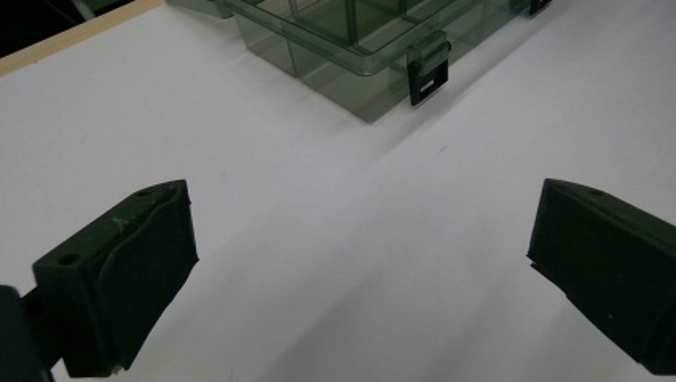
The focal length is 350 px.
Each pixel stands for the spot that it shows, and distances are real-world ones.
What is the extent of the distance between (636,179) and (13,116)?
365mm

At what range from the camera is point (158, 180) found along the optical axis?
0.182 meters

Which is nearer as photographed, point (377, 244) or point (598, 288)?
point (598, 288)

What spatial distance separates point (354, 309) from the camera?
0.425 ft

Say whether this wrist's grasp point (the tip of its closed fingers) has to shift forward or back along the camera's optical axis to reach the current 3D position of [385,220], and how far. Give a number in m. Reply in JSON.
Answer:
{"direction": "forward", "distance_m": 0.039}

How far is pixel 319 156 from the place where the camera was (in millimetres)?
179

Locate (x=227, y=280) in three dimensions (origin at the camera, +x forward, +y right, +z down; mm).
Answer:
(143, -46, 37)

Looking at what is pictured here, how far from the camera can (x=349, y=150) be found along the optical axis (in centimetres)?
17.8

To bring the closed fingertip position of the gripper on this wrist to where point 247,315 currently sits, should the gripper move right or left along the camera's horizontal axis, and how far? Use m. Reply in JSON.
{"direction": "left", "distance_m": 0.045}

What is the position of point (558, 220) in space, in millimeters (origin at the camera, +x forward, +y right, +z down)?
(83, 53, 7)

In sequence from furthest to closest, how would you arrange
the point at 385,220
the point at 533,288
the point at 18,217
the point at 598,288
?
the point at 18,217
the point at 385,220
the point at 533,288
the point at 598,288

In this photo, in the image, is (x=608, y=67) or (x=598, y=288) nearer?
(x=598, y=288)

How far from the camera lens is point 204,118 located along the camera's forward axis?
21.0cm

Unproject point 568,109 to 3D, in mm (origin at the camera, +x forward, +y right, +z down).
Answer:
(177, 119, -42)

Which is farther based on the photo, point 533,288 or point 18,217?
point 18,217

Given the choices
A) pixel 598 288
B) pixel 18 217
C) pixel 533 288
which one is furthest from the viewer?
pixel 18 217

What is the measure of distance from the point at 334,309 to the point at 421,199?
0.202 ft

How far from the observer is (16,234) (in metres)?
0.172

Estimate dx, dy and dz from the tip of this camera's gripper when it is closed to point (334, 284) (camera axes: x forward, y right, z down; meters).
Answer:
(0.025, -0.011, 0.035)

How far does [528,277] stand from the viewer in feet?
0.421

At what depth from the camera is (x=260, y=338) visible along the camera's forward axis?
0.127m

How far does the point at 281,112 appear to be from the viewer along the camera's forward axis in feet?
0.669

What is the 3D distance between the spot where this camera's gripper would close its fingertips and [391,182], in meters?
0.054

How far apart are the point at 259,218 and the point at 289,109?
0.076 metres

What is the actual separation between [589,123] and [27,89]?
36.8cm

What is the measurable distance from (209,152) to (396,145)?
10.2 cm

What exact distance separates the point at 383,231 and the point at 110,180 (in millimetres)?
150
